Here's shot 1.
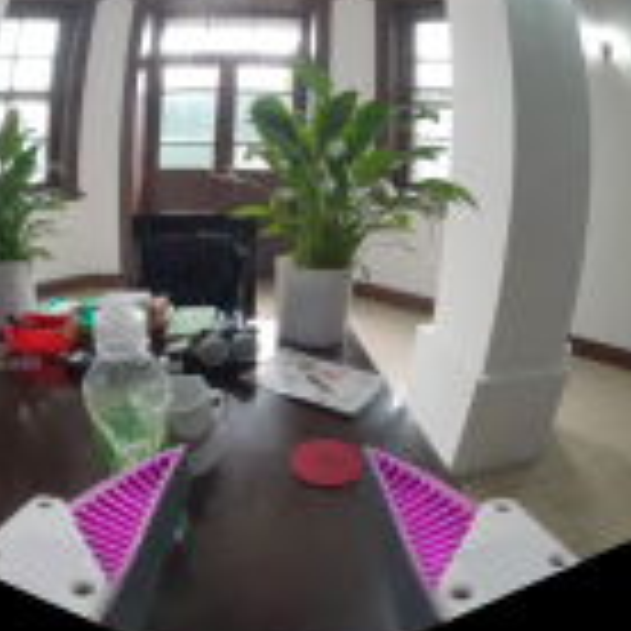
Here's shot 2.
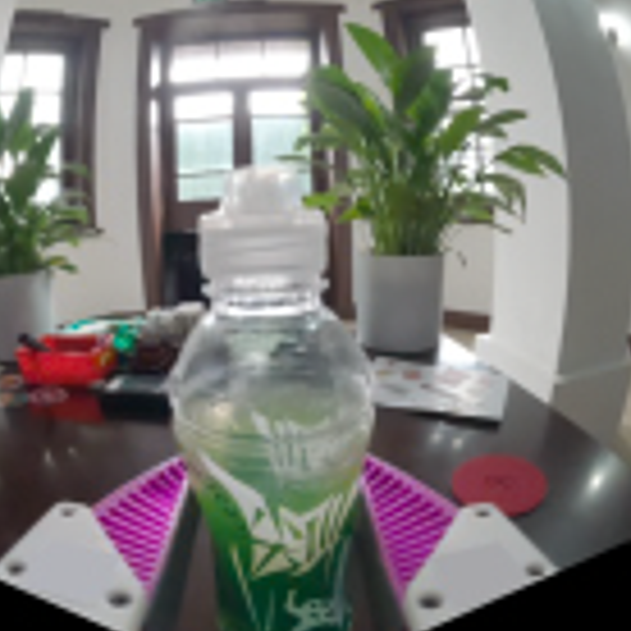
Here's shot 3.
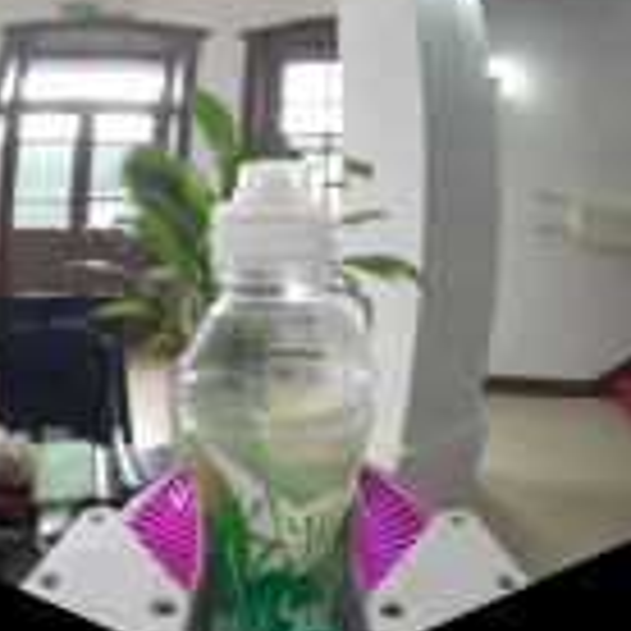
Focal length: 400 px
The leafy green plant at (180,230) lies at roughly 474 mm from the camera.
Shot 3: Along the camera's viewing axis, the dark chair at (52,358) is 801 mm out.
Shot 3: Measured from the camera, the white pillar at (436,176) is 1092 mm away.
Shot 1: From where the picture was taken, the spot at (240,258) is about 1195 mm away.
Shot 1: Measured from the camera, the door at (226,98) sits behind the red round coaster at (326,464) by 2939 mm.
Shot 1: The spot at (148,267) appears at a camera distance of 1198 mm.
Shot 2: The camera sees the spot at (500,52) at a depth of 1112 mm.
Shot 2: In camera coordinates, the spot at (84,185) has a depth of 3123 mm.
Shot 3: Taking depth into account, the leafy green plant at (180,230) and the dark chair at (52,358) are 600 mm apart.
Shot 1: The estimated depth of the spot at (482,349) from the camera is 1301 mm.
